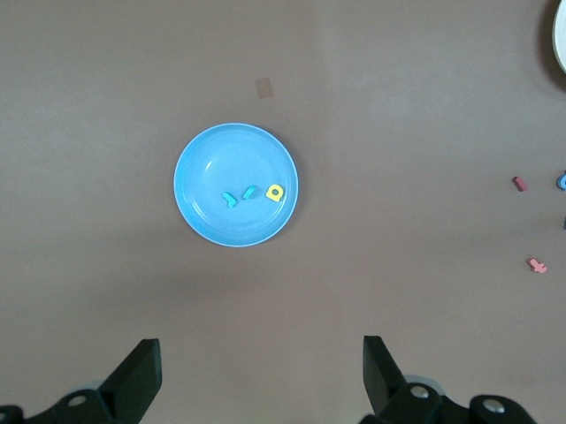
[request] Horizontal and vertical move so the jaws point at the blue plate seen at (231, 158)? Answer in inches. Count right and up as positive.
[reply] -3.1, 4.7
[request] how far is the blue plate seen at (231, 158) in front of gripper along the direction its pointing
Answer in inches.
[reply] 15.9
